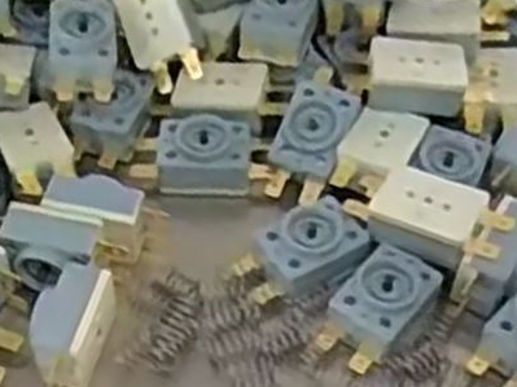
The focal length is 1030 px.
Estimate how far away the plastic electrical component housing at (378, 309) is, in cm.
37.2
